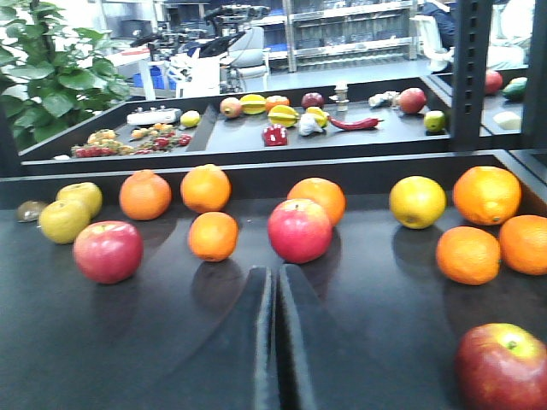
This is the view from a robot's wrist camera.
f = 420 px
(1) Estimate the true distance between point (436, 161) and point (56, 344).
Solution: Estimated: 676 mm.
(2) distance point (505, 133) and point (485, 59)
Solution: My estimate is 182 mm.
(3) Estimate how far from the lens point (56, 344) is.
Solution: Roughly 525 mm from the viewpoint.
(4) I'd like to know the distance between point (455, 359) and point (138, 180).
Solution: Roughly 631 mm.
(5) When you look at this photo, can you tell me which of the two, point (455, 359) or point (138, 180), is positioned farther away from the camera that took it?
Solution: Point (138, 180), by depth.
